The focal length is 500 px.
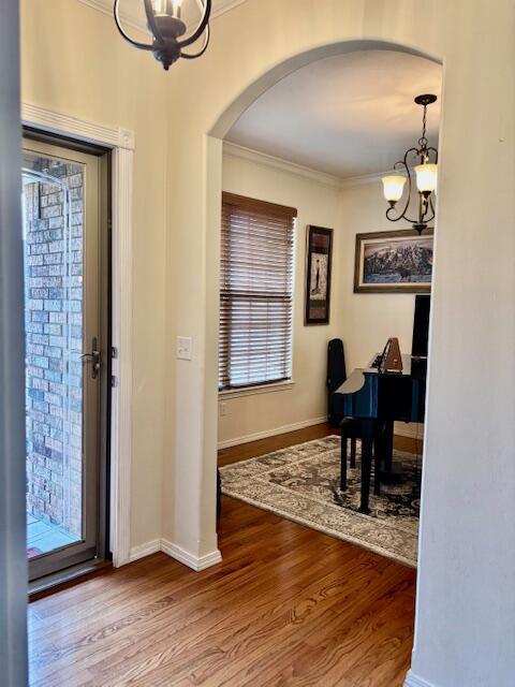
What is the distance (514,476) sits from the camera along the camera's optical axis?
5.10ft

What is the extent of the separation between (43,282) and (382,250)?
388 cm

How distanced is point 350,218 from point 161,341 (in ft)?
11.9

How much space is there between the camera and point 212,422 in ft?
8.57

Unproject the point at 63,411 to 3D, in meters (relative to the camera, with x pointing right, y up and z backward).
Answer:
(-0.99, -0.35, -2.54)

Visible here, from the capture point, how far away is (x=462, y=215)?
163 centimetres

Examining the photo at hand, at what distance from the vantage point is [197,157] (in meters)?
2.48

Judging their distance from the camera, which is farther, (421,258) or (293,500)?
(421,258)

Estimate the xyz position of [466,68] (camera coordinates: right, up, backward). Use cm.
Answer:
(67, 88, -159)

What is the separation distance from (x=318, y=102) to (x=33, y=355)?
254 cm

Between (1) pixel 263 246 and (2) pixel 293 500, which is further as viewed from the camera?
(1) pixel 263 246

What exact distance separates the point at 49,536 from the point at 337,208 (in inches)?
179

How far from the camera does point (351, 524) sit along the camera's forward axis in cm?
314

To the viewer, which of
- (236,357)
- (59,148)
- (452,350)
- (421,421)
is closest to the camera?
(452,350)

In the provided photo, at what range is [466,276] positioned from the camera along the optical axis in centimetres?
163

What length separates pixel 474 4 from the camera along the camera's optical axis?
61.7 inches

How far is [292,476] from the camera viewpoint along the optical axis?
3.99 m

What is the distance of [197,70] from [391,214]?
3299 mm

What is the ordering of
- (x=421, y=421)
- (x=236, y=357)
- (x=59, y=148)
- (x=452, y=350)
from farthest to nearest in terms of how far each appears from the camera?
(x=236, y=357), (x=421, y=421), (x=59, y=148), (x=452, y=350)

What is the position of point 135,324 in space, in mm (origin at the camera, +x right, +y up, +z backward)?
(-638, 98, -2596)

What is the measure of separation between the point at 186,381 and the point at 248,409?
7.80 feet

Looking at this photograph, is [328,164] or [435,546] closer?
[435,546]

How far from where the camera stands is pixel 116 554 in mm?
2598
